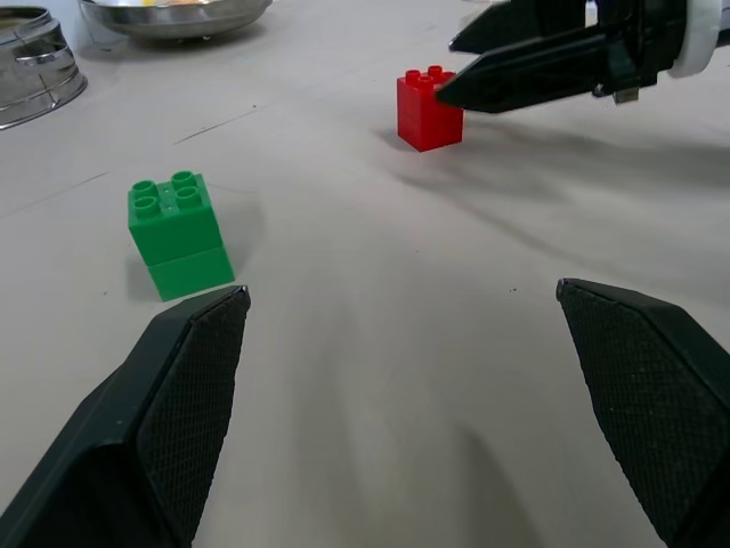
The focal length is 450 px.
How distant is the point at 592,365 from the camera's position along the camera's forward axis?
89 millimetres

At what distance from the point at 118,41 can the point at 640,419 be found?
625 millimetres

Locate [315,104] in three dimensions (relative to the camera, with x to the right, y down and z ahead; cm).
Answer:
(-3.8, -12.8, 33.6)

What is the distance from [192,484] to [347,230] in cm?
16.0

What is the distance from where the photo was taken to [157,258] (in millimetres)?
172

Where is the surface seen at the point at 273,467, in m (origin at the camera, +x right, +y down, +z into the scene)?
(-0.026, 0.055, 0.127)

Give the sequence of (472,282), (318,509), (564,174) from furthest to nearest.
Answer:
(564,174), (472,282), (318,509)

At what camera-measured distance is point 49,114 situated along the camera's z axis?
35.8cm

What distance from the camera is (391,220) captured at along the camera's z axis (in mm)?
221

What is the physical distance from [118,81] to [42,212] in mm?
223

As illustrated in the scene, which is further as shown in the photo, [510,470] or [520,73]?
[520,73]

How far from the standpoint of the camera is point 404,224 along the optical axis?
218 mm

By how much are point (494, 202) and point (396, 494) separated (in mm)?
154

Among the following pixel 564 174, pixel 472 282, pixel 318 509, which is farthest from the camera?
pixel 564 174

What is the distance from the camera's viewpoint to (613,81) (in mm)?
193

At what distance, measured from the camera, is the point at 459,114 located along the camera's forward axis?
0.267 meters

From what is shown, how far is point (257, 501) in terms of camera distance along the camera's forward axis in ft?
0.392

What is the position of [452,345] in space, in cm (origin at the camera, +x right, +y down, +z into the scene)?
(3.1, 2.5, 16.0)

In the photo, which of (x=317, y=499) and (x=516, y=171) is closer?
(x=317, y=499)

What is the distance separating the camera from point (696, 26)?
0.178 m

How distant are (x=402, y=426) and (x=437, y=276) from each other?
7.1 cm

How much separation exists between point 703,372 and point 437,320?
4.34 inches

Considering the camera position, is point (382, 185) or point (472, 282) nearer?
point (472, 282)
